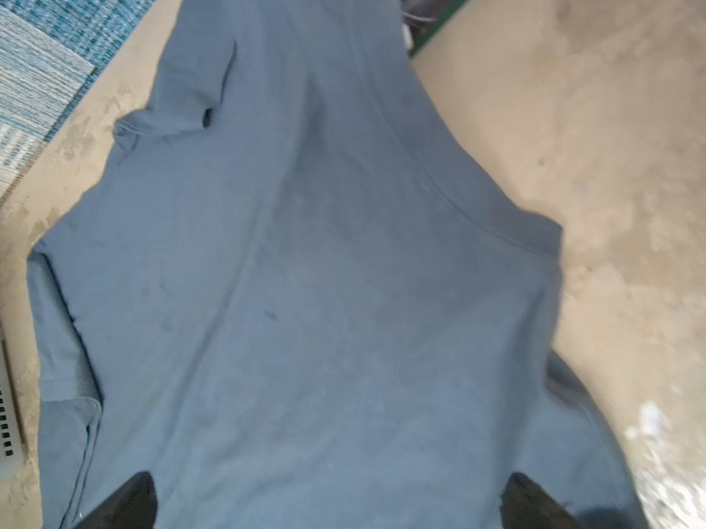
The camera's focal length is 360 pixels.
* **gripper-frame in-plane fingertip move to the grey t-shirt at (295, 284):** left 2.4cm and down 2.8cm
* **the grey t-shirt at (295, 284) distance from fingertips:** 19.6cm
